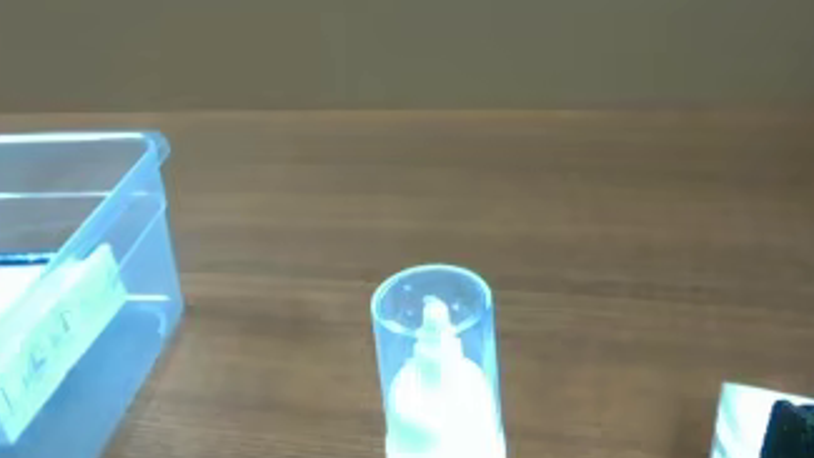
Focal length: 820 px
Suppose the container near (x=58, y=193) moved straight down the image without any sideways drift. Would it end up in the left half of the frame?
Yes.

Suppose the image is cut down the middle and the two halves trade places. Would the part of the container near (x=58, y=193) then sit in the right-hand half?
Yes.

